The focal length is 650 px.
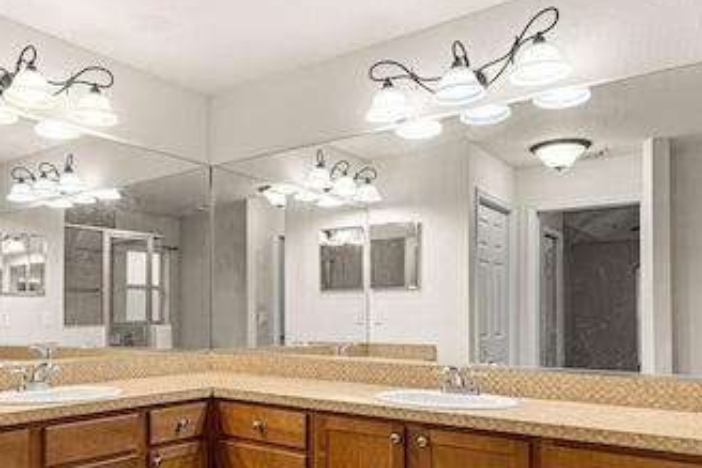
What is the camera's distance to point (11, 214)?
2744 millimetres

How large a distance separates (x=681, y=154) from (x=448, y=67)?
1.05m

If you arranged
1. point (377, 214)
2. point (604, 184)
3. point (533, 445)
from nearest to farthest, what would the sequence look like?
point (533, 445)
point (604, 184)
point (377, 214)

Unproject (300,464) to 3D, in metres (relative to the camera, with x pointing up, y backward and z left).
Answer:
(-0.94, -2.53, 0.21)

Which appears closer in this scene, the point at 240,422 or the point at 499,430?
the point at 499,430

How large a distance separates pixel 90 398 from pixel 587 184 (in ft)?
6.89

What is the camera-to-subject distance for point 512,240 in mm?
2828

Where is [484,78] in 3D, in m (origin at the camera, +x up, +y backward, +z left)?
(0.64, -2.92, -0.54)

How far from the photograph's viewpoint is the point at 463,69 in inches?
110

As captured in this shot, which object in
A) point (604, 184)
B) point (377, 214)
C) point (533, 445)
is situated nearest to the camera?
point (533, 445)

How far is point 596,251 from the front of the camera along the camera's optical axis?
8.64 ft

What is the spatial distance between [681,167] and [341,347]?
64.9 inches

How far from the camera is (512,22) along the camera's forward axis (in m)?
2.96

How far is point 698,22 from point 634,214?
28.0 inches

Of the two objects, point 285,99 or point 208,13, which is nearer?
point 208,13

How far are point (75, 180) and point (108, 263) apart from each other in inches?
17.4

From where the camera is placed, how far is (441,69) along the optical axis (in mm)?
3115

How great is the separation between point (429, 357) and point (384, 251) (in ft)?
1.84

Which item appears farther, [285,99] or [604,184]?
[285,99]

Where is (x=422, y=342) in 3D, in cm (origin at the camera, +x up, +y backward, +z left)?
(-51, -301, -32)

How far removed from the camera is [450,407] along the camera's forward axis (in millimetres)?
2445

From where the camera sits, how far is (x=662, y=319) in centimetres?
248

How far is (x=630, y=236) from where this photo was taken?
2565mm
